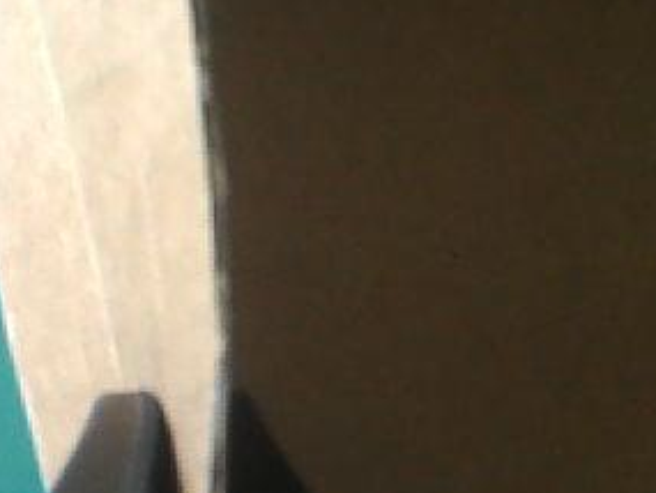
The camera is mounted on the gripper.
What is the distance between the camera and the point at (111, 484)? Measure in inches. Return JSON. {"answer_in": 3.7}
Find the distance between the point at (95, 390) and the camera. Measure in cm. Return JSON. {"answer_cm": 12.0}
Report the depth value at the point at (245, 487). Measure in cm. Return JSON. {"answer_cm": 9.5}
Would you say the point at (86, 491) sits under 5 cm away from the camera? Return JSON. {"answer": false}
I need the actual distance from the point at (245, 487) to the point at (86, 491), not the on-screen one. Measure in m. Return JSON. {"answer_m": 0.013}
